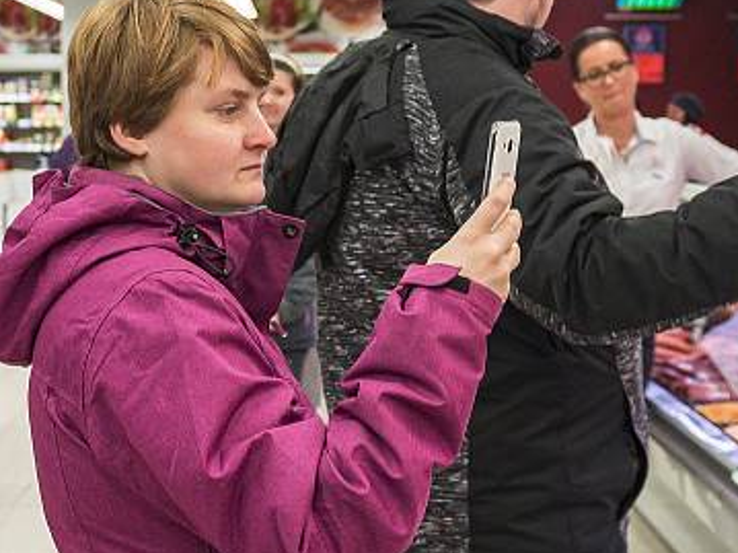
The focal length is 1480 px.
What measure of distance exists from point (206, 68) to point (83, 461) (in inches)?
16.3

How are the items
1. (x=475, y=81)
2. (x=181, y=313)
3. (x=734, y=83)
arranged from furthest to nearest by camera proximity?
(x=734, y=83) > (x=475, y=81) > (x=181, y=313)

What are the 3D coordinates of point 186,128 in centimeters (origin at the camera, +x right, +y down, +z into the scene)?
(-19, -15, 150)

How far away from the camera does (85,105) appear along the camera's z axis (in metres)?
1.52

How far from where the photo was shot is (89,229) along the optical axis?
1444 millimetres

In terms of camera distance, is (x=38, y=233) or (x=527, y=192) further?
(x=527, y=192)

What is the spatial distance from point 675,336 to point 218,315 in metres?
5.10

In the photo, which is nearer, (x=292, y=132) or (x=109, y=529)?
(x=109, y=529)

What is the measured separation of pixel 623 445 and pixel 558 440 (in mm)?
119

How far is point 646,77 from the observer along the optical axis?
1667 cm

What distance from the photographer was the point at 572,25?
16326 mm

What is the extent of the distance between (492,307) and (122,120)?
42cm

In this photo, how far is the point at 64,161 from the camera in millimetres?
5003

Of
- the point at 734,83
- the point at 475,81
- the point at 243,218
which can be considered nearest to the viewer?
the point at 243,218

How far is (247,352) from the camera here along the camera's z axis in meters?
1.39

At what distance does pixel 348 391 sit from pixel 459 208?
1.83 ft

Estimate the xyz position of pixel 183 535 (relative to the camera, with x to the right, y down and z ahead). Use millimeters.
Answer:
(-178, 250, 1418)

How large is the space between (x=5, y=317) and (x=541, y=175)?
0.69 meters

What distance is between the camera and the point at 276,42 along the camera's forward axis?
2004 cm

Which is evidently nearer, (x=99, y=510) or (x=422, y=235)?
(x=99, y=510)

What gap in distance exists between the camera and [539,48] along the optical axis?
203cm

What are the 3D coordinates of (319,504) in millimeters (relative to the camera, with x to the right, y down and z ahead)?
(-44, 205, 1330)

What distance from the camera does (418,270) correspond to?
140 cm
